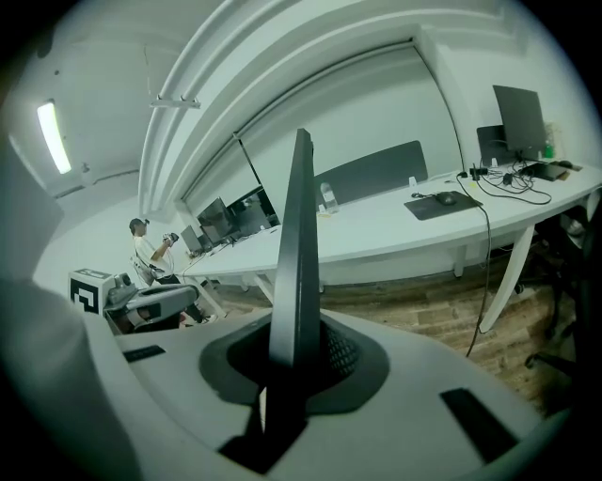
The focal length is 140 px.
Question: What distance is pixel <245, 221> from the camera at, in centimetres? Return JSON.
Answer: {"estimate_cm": 132.5}

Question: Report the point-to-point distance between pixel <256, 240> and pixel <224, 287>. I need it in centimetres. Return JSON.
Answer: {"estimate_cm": 195.1}

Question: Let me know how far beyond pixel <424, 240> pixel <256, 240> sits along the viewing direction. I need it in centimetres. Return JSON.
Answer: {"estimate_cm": 76.6}

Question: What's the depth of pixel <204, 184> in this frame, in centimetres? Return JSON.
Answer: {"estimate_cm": 175.3}

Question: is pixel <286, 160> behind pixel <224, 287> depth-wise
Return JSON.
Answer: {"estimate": false}

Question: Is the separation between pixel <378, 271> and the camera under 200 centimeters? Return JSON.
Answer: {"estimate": true}

